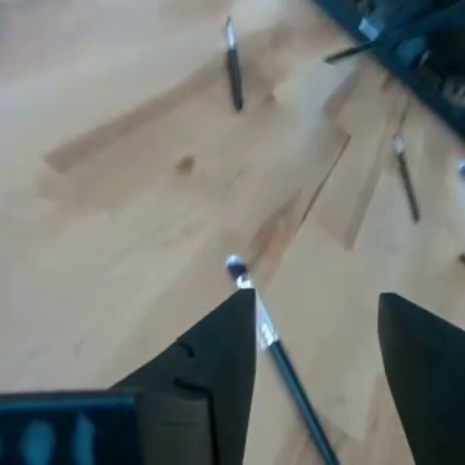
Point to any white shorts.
This photo doesn't show any white shorts.
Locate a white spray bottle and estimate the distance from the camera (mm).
I can't answer that: there isn't a white spray bottle in the photo.
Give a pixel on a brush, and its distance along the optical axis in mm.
(x=271, y=339), 196 mm
